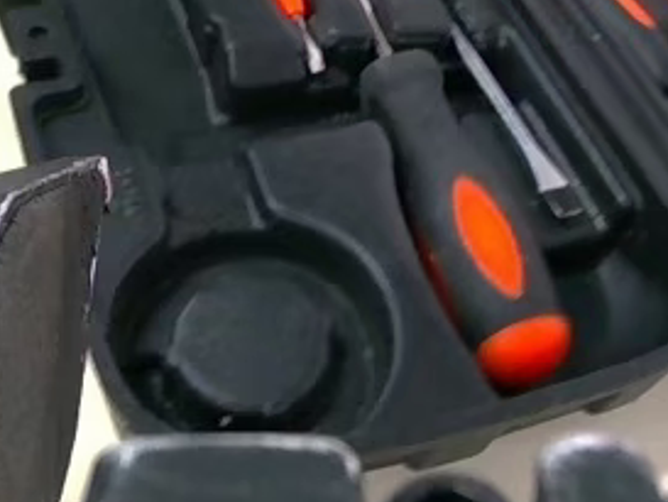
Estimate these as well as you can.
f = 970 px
measured depth of the open case at <133, 388> ... 19.2 cm
the spot at <196, 25> depth ... 26.1 cm
distance from camera to the spot at <241, 25> ... 25.1 cm
